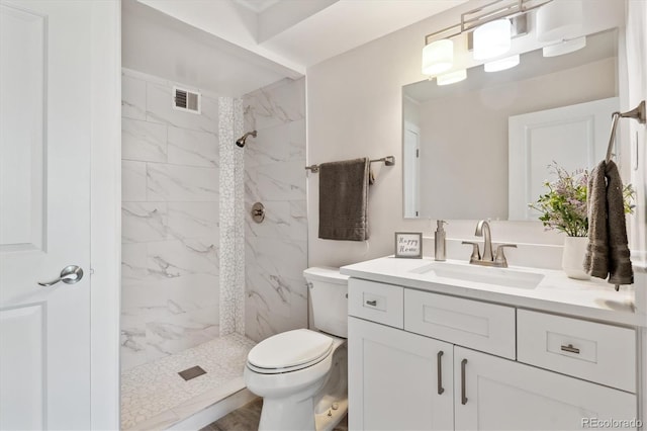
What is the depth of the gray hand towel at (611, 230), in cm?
85.9
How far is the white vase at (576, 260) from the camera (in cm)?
111.4
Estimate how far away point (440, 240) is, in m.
1.520
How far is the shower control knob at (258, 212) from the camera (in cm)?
256.8
